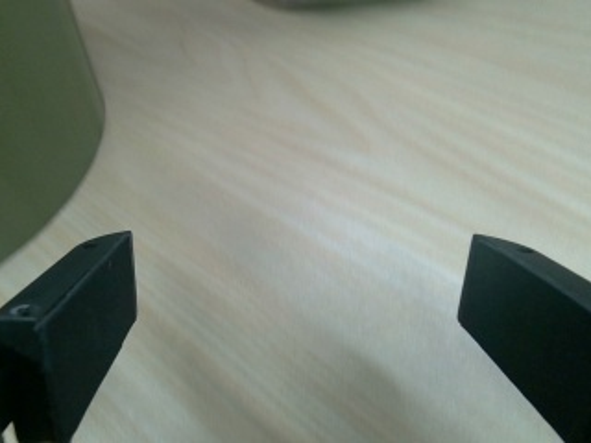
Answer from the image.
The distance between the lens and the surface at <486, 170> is 6.6 inches.
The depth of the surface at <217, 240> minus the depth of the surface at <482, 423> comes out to 1.0 inches.
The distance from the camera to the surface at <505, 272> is 3.3 inches.
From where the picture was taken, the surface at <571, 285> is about 2.9 inches away.
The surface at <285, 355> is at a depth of 5.0 inches.
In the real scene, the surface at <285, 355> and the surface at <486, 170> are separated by 4.3 inches, point to point.
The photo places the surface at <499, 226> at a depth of 6.1 inches.
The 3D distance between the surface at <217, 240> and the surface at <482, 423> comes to 3.9 inches.
